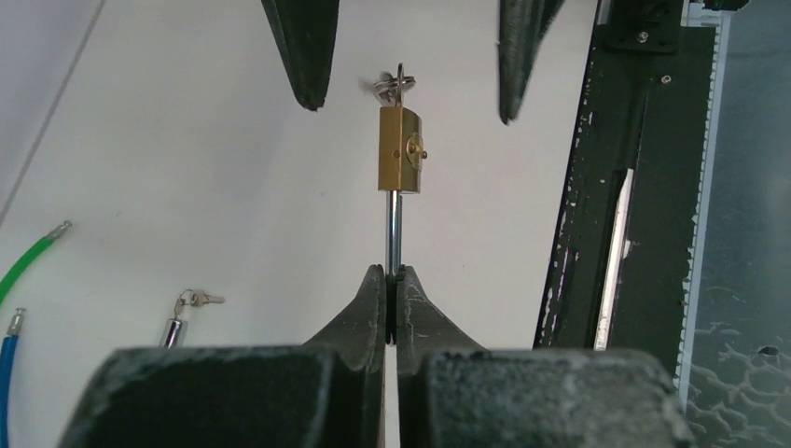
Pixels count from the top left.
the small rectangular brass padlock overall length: 2.6 cm.
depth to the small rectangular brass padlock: 12.4 cm.
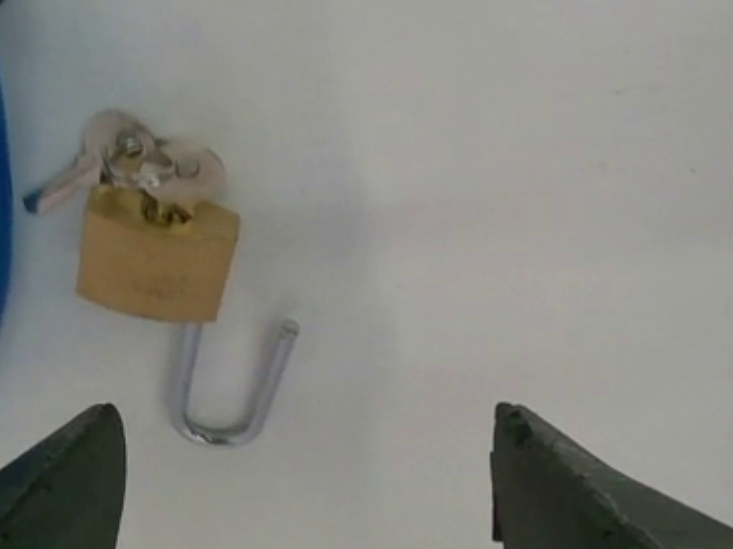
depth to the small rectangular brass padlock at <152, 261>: 17.3 cm.
